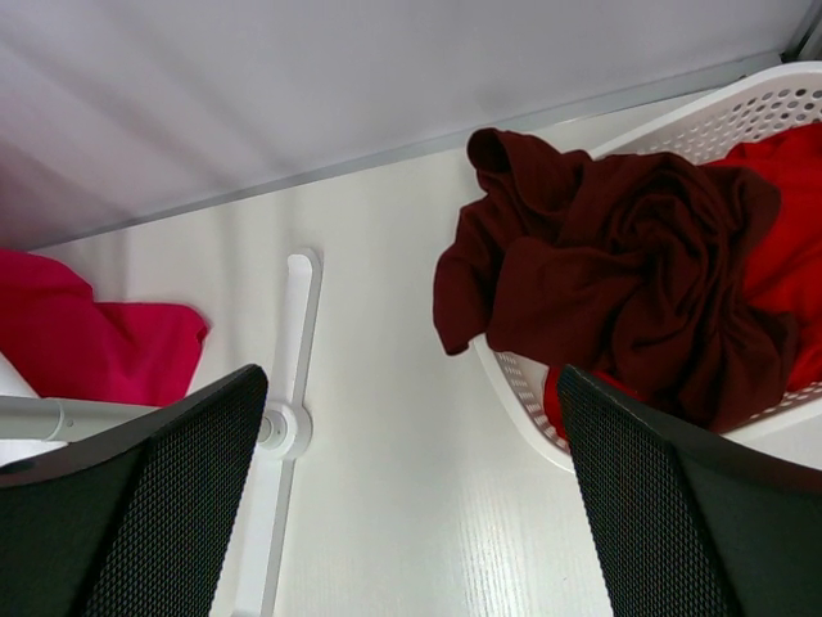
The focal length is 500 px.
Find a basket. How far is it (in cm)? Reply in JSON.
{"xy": [777, 99], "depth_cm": 40.2}
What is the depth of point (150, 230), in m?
0.63
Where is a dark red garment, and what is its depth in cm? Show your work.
Pixel: (604, 264)
Edge pixels: (457, 228), (746, 303)
Size in pixels = √((746 − 457)² + (303 − 228)²) = 299 px
Physical size ≈ 22.0 cm
Depth = focal length × physical size / size in pixels = 500 × 22.0 / 299 = 36.8 cm
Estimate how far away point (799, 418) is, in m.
0.32
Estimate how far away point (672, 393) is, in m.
0.35
